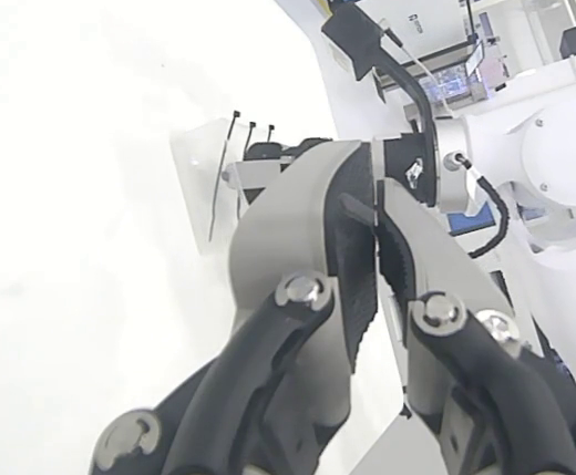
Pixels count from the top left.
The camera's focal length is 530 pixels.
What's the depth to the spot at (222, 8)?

About 51 cm.

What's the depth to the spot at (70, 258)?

About 29 cm.

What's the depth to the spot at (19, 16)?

About 28 cm.

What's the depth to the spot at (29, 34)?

About 28 cm.

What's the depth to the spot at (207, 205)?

About 42 cm.

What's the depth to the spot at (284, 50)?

About 66 cm.

